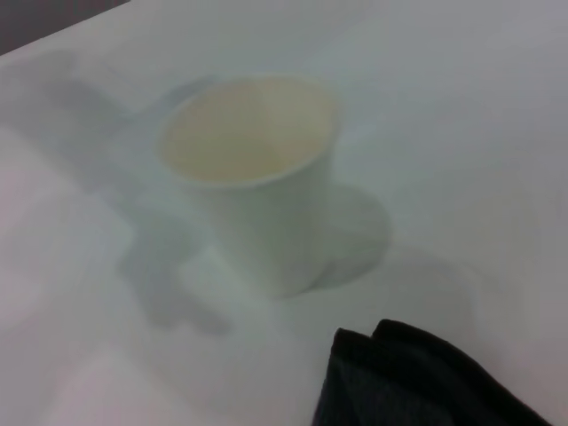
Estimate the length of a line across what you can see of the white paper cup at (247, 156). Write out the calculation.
Real size ≈ 9.9 cm
Endpoints: (238, 280), (253, 77)
Size in pixels = √((253 - 238)² + (280 - 77)²) = 204 px
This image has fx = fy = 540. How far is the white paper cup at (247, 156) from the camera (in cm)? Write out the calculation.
Depth = focal length · real size / size in pixels = 540 · 9.9 / 204 = 26.2 cm
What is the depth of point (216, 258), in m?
0.280
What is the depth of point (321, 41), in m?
0.406
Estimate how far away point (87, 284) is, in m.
0.285
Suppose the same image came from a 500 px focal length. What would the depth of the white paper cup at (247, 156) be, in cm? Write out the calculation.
Depth = focal length · real size / size in pixels = 500 · 9.9 / 204 = 24.3 cm
